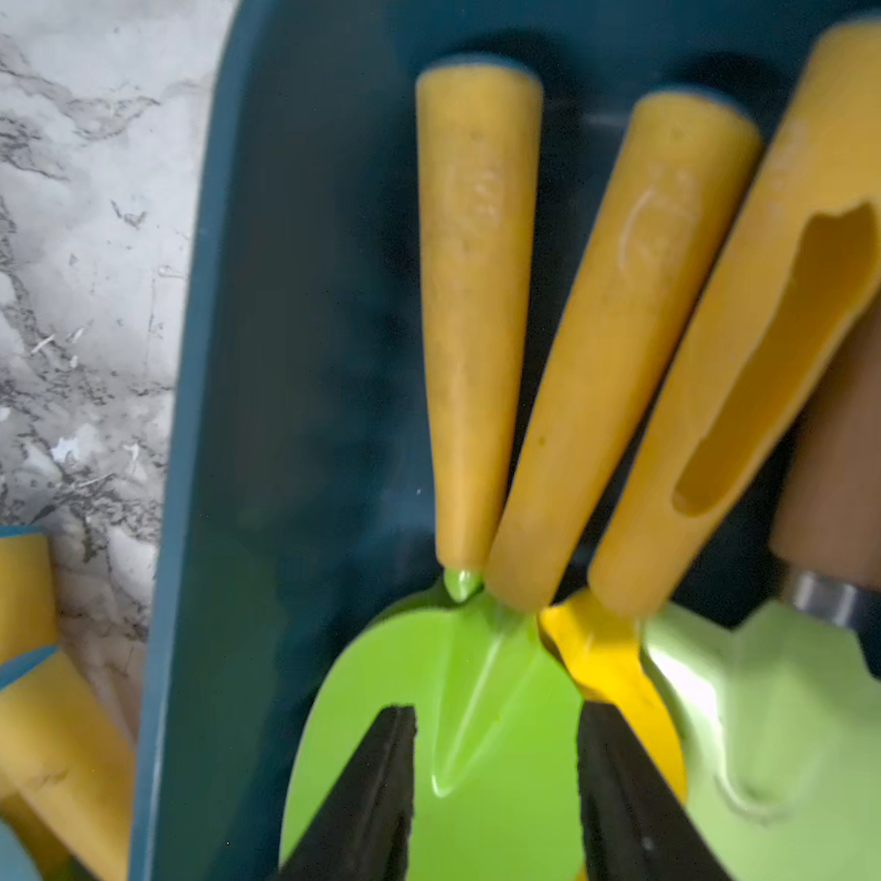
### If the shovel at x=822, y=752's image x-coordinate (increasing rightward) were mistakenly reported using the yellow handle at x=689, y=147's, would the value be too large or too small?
too small

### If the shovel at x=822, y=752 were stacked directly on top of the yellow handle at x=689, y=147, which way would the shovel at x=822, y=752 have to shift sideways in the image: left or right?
left

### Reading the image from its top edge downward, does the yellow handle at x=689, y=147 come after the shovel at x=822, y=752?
no

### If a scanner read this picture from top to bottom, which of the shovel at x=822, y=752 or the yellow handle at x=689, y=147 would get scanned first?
the yellow handle

